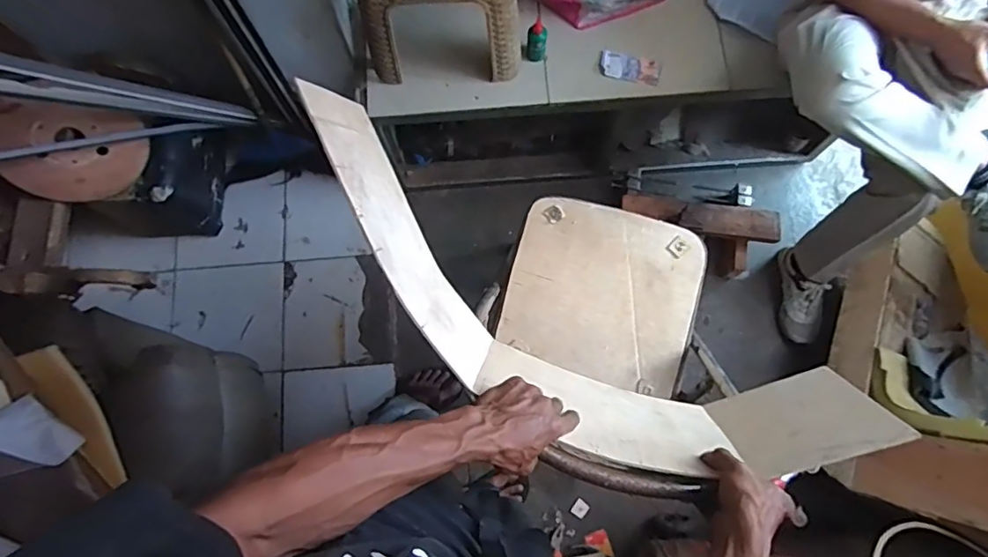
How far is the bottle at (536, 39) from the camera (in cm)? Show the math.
Edge pixels: (538, 17), (534, 62)
True size: about 9.9 cm
Size in the image = sqrt((538 - 534)^2 + (62 - 17)^2) = 45 px
Focal length: about 540 px
Depth = focal length * true size / size in the image = 540 * 9.9 / 45 = 118.8 cm
